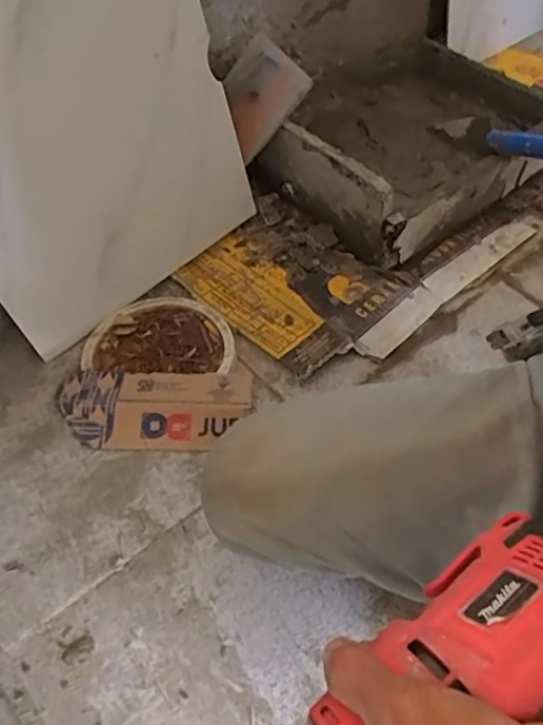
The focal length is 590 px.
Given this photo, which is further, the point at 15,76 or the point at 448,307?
the point at 448,307

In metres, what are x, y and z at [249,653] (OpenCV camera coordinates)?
(-0.019, 0.293, 0.603)

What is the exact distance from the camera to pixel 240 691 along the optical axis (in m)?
0.584

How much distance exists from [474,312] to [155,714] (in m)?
0.644

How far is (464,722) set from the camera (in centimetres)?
24.3

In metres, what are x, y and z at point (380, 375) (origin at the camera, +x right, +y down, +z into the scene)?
(0.151, 0.018, 0.803)

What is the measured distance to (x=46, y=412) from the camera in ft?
2.609

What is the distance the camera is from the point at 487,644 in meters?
0.278

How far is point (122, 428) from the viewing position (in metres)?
0.758

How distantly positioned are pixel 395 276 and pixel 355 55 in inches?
21.50

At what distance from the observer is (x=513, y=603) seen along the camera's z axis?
288 mm

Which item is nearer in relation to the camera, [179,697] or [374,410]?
[374,410]

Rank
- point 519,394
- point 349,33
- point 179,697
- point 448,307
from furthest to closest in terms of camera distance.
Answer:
point 349,33
point 448,307
point 179,697
point 519,394

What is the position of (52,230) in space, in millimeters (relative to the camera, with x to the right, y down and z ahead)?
(-280, -170, 799)

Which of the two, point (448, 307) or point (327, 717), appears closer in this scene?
point (327, 717)

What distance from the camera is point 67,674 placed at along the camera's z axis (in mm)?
604

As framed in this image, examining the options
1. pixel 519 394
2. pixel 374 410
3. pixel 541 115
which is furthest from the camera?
pixel 541 115

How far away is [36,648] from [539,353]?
0.565m

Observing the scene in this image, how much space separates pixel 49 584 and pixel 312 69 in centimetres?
98.1

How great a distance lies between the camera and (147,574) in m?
0.657

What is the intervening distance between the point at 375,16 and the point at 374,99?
0.147 m

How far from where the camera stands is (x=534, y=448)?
42.5cm

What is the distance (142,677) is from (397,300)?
1.860 ft
